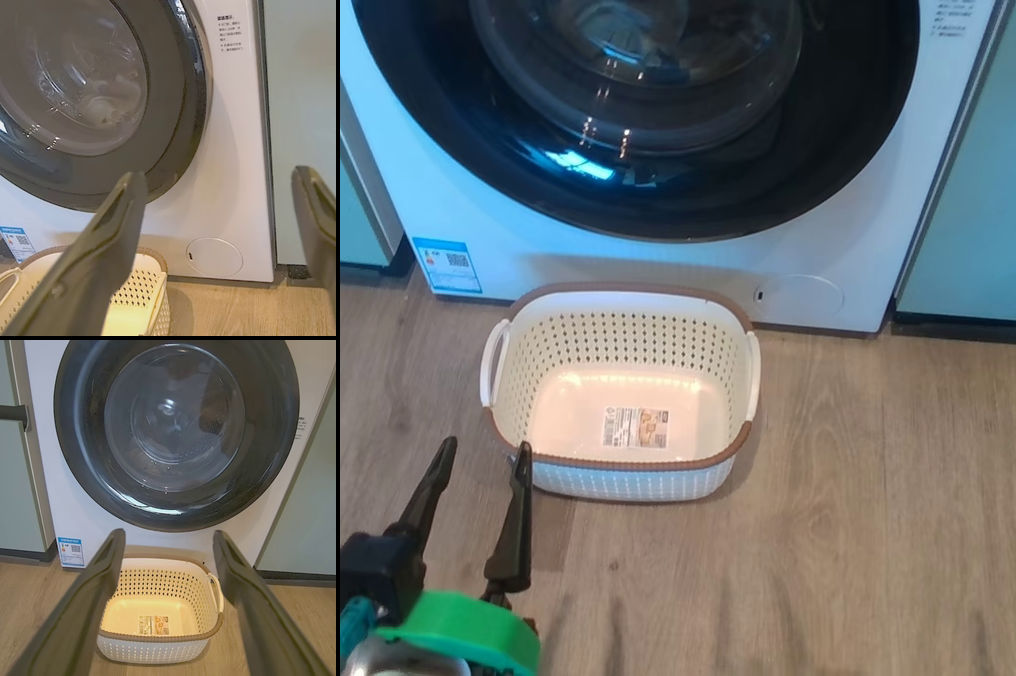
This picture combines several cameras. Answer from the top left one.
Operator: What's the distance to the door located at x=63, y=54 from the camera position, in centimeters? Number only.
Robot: 58.1
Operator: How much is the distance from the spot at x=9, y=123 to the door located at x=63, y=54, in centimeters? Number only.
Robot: 18.0
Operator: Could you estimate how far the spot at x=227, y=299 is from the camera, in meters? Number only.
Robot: 0.741
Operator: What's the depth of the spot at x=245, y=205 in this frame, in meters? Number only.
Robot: 0.619
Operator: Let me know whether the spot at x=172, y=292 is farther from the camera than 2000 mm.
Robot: No.
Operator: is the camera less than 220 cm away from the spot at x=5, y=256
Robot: Yes.
